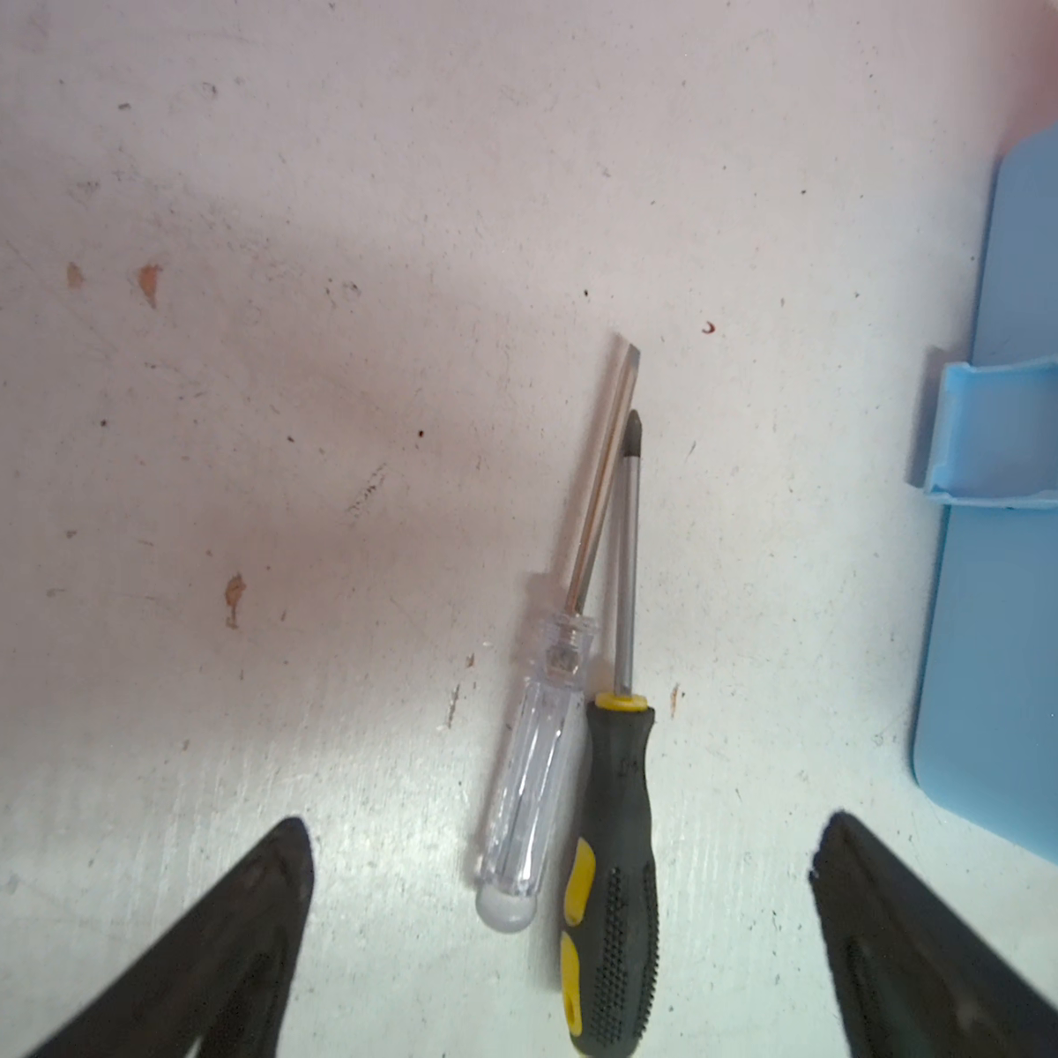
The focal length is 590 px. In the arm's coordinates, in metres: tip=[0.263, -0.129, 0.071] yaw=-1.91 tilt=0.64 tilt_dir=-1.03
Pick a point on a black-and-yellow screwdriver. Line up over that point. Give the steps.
Black-and-yellow screwdriver: at (609, 942)
Spot straight below the gripper: (445, 736)
Gap right in the picture: about 0.036 m
Gap up in the picture: about -0.047 m
Picture right, in the arm's axes = (cos(yaw), sin(yaw)) = (cos(-1.91), sin(-1.91)) = (-0.333, -0.943)
Picture up, in the arm's axes = (-sin(yaw), cos(yaw)) = (0.943, -0.333)
Move = gap right * picture right + gap up * picture up = 0.036 * (-0.333, -0.943) + (-0.047) * (0.943, -0.333) = (-0.056, -0.018) m
New position = tip + move = (0.263, -0.129) + (-0.056, -0.018) = (0.207, -0.147) m
Distance to move = sqrt((-0.056)^2 + (-0.018)^2) = 0.059 m
Lined up to begin with (within 0.02 m)? 0.059 >= 0.02, so no
